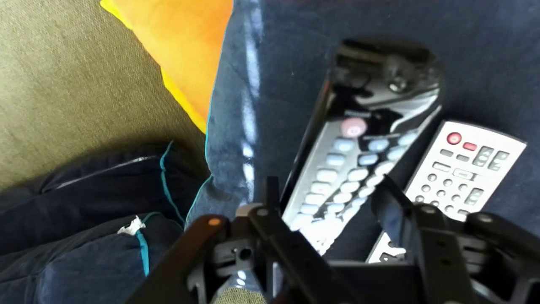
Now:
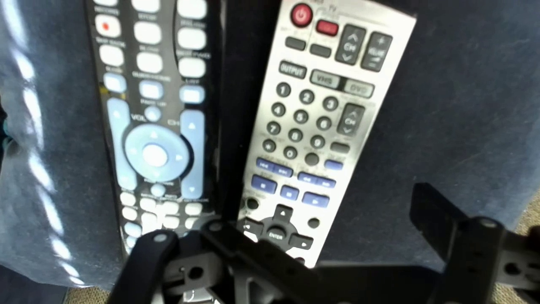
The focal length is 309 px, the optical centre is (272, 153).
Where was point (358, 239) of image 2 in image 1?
hidden
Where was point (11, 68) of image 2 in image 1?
[237, 151]
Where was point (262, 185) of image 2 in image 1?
hidden
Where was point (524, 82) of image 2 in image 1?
out of view
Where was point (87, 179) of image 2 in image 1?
hidden
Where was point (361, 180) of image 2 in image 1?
hidden
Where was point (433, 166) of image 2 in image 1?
[513, 219]
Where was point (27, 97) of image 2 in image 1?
[245, 168]
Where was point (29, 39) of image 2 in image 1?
[256, 138]
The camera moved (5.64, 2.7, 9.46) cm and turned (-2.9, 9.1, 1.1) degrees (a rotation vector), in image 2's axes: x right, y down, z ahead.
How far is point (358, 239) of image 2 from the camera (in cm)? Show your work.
In image 1: hidden, so can't triangulate
Depth by eye ~ 19.5 cm
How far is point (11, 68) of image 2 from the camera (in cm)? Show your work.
In image 1: (237, 151)
Lens distortion: small
With the camera's turn undone = (237, 151) rotated by (2.9, -9.1, -1.1) degrees = (186, 136)
Disparity in x = 186 - 11 = 175 px
Pixels from centre = 186 - 272 = -86 px
Depth = (focal length * move right - pixels from centre * move ahead) / disparity = (309 * 5.64 - (-86) * 9.46) / 175 = (1742.76 - (-813.56)) / 175 = 2556.32 / 175 = 14.6 cm
